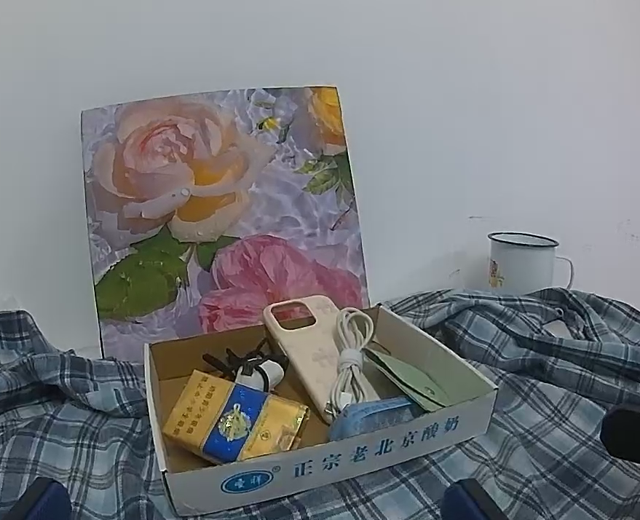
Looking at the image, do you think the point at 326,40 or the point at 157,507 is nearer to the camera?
the point at 157,507

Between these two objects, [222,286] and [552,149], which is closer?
[222,286]

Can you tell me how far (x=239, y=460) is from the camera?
0.753ft

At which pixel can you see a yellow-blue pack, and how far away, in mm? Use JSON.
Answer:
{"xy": [232, 425], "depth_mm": 268}

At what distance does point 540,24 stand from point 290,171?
60.3 centimetres

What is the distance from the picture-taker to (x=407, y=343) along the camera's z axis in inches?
16.51

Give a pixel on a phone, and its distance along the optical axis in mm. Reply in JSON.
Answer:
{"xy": [305, 356], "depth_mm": 371}

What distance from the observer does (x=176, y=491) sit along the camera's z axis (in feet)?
0.717

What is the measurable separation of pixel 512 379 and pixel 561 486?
0.131 metres

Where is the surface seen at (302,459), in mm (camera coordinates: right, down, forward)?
(-8, 115, 243)

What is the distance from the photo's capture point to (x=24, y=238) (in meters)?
0.458

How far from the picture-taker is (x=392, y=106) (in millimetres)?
604

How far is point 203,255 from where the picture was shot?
46.3cm

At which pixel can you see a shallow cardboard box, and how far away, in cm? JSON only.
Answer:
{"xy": [328, 473], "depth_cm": 25.6}

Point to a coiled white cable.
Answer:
(356, 363)

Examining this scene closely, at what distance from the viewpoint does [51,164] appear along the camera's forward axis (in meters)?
0.458

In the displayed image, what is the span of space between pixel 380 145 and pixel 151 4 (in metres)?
0.354

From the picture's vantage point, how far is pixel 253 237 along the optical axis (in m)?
0.479

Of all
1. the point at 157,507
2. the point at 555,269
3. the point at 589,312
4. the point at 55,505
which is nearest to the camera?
the point at 55,505

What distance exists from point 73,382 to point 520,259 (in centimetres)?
55.0

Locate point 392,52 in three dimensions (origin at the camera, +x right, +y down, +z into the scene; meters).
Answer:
(0.109, -0.300, 0.591)
